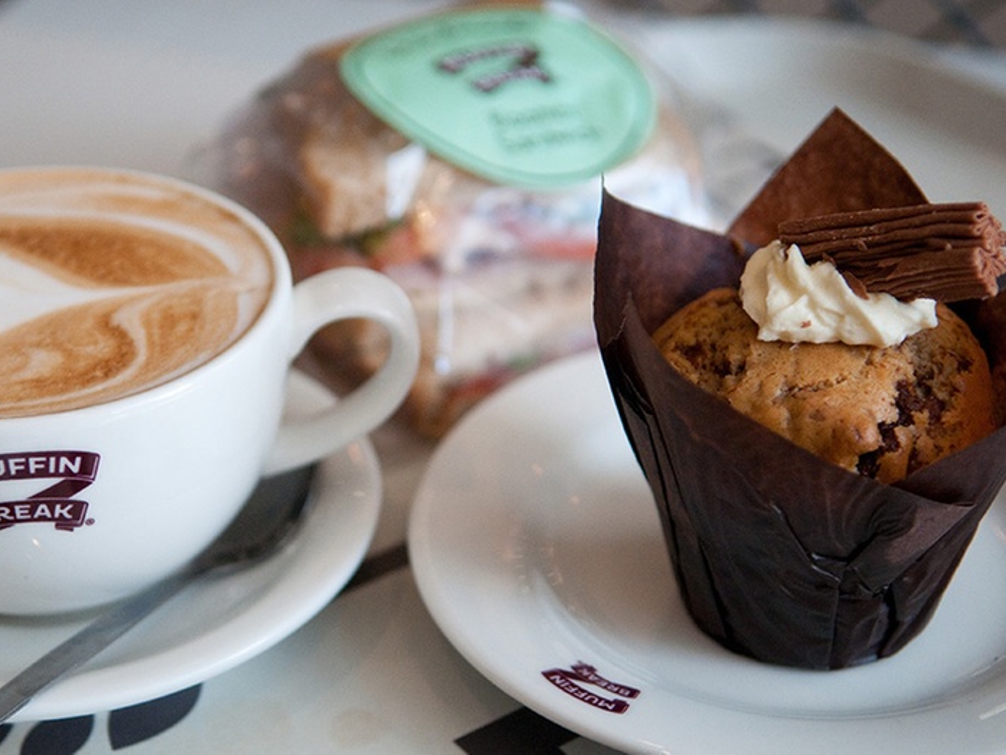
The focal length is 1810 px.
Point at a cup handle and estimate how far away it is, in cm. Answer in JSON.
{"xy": [369, 394], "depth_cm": 37.7}
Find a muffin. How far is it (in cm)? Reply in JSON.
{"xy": [840, 386], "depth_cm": 32.5}
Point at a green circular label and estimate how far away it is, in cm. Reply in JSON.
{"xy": [508, 92], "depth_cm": 45.5}
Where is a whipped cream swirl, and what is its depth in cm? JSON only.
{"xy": [823, 303], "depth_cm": 32.7}
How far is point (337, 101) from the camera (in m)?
0.462
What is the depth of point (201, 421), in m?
0.332
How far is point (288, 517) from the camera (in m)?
0.376
